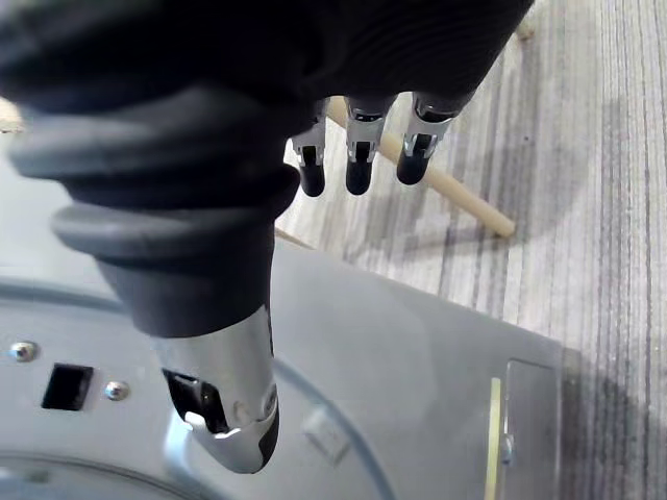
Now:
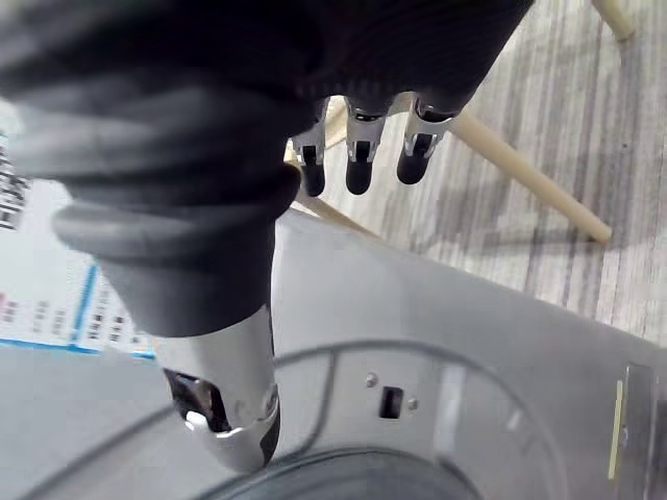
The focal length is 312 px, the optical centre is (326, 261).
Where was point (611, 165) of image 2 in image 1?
[514, 159]
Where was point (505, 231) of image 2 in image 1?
[422, 234]
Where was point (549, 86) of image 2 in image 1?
hidden
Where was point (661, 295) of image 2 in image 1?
[563, 288]
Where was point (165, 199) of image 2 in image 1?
on the gripper
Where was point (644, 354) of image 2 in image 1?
[543, 354]
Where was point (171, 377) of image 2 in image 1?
on the gripper
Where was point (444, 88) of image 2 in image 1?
on the gripper
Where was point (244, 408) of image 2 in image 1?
on the gripper
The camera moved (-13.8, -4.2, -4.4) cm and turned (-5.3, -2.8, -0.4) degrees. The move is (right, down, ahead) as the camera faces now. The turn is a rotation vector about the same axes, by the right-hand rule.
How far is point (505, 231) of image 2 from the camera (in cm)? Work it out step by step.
Match in image 1: (422, 234)
Lens distortion: small
With the camera's turn undone = (422, 234) rotated by (5.3, 2.8, 0.4) degrees = (441, 205)
Parallax in x = 441 − 505 = -64 px
Pixels from centre = 441 − 326 = 115 px
Depth = (focal length × move right − pixels from centre × move ahead) ÷ parallax = (312 × (-13.8) − 115 × (-4.4)) ÷ (-64) = (-4305.6 − (-506)) ÷ (-64) = -3799.6 ÷ (-64) = 59.4 cm
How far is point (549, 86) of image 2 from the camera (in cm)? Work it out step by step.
Match in image 1: hidden, so can't triangulate
Estimated depth ≈ 59.1 cm
